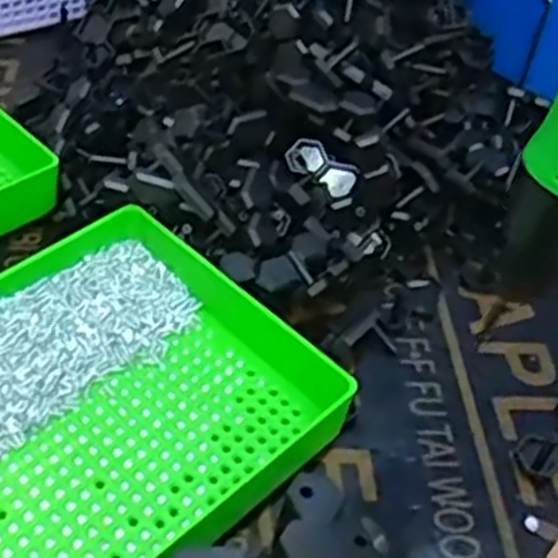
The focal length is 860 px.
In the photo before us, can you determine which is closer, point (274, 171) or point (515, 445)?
point (515, 445)

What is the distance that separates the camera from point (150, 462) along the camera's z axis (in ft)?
1.157

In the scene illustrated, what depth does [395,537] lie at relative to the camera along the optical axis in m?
0.358

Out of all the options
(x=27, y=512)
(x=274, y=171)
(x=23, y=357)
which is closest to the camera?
(x=27, y=512)

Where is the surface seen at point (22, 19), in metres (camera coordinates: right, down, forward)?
(-0.174, -0.175, 0.565)

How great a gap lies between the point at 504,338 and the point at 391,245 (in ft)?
0.251

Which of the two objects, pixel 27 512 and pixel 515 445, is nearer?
pixel 27 512

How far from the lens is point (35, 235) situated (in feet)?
1.488

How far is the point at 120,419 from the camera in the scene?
0.365m

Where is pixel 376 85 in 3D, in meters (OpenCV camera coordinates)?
(0.051, -0.100, 0.444)

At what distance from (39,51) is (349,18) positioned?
213 mm

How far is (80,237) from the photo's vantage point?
0.413 m

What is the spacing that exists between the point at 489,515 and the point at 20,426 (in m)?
0.197

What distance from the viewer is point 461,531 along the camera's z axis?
36.2 cm

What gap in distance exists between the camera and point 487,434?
0.397m

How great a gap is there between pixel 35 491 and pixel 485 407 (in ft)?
0.670

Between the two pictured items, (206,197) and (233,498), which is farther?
(206,197)

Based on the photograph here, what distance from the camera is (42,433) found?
0.355 m

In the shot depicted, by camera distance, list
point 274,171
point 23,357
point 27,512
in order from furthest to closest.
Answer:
point 274,171 > point 23,357 > point 27,512

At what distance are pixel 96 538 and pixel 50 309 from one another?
10.6cm

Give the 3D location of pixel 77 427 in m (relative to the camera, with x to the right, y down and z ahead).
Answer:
(-0.084, 0.061, 0.359)

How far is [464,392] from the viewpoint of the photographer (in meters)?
0.411

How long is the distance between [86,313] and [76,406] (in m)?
0.045
